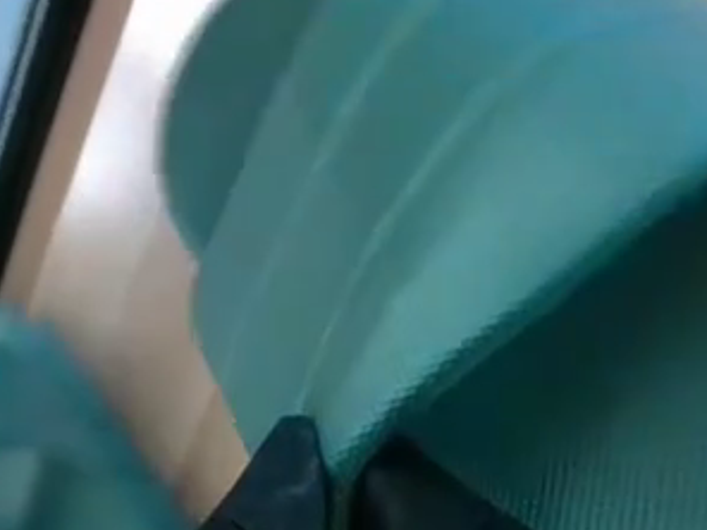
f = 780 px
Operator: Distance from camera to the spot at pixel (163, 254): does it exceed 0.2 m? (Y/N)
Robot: Y
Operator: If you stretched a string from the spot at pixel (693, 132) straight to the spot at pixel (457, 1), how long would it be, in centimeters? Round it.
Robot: ~5 cm
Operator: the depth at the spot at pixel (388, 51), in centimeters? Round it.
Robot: ~13 cm
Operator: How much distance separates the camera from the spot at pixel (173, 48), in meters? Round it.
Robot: ~0.29 m
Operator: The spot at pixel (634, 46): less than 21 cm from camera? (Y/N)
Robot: Y
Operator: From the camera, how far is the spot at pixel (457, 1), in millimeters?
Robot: ~131 mm
